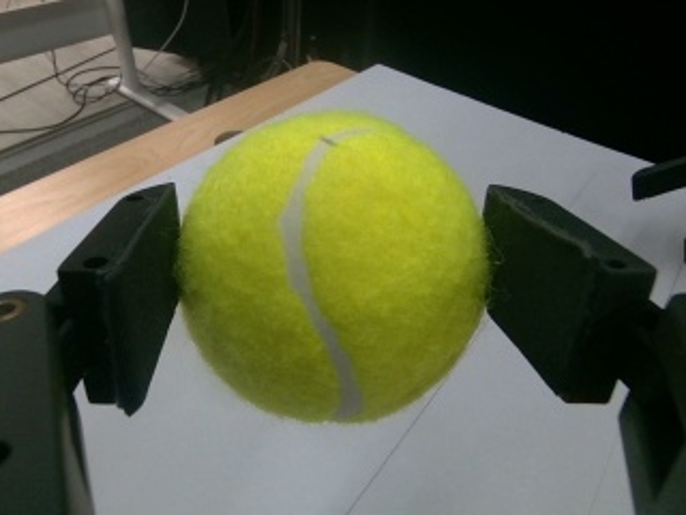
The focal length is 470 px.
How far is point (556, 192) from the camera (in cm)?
43.6
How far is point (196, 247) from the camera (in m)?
0.098
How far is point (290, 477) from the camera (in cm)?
23.5
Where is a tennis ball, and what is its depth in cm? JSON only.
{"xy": [333, 267], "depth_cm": 8.5}
